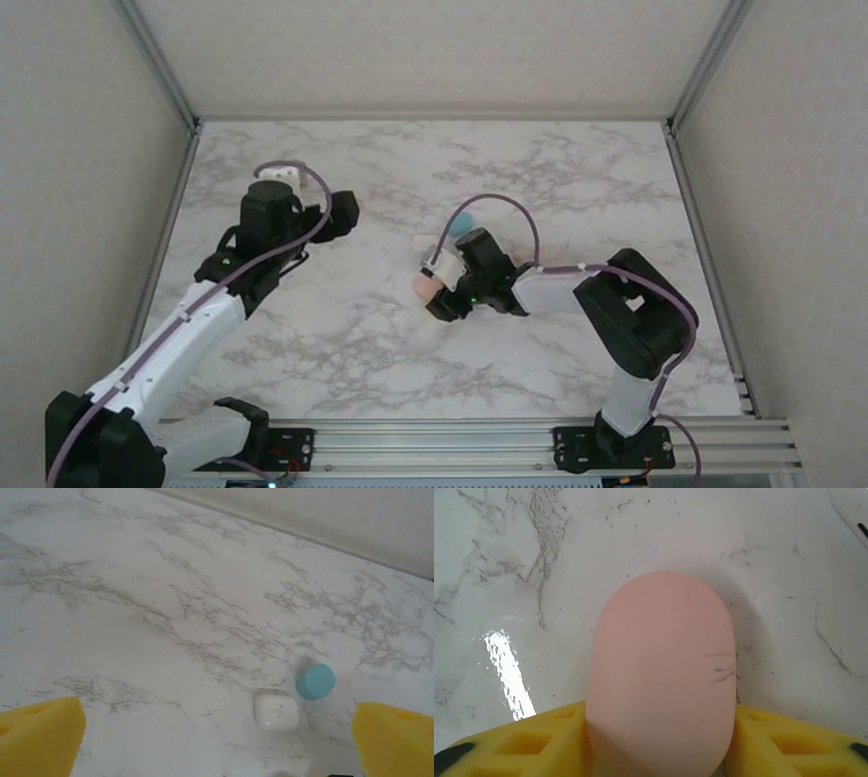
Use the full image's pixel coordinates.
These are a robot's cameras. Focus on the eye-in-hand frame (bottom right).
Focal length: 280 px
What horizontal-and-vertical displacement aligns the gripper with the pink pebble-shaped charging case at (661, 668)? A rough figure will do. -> 0 inches left / 1 inch up
